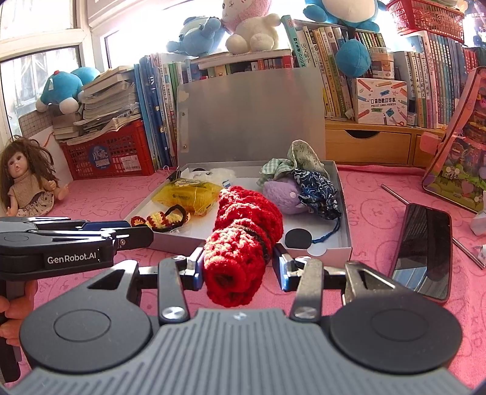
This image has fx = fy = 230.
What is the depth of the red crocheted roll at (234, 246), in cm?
12.9
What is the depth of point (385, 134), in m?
0.389
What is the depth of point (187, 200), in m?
0.331
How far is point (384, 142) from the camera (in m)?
0.396
